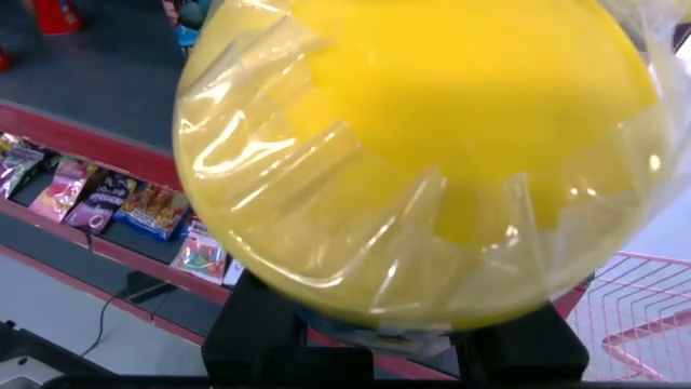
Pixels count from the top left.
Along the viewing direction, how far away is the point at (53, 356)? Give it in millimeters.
366 millimetres

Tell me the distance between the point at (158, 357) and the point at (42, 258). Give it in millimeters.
575 millimetres

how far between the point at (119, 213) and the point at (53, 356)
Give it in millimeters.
526 millimetres

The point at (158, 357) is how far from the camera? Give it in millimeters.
1124 millimetres

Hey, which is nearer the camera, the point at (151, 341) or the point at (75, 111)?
The point at (75, 111)

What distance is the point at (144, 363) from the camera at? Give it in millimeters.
1118 millimetres

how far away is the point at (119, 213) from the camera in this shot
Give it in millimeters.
828 millimetres

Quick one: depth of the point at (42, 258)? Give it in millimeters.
1271 millimetres

